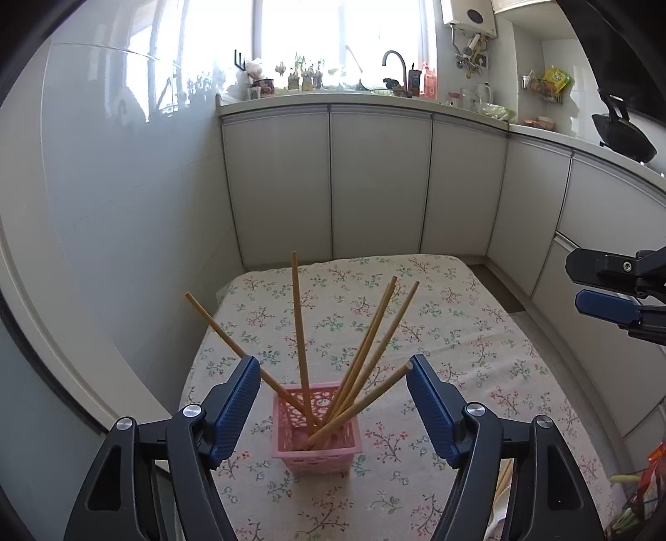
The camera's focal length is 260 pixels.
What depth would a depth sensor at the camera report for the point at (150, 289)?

0.420 metres

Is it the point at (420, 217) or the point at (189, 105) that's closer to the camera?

the point at (189, 105)

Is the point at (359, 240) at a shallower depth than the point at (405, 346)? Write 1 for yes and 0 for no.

0

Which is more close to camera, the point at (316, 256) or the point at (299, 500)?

the point at (299, 500)

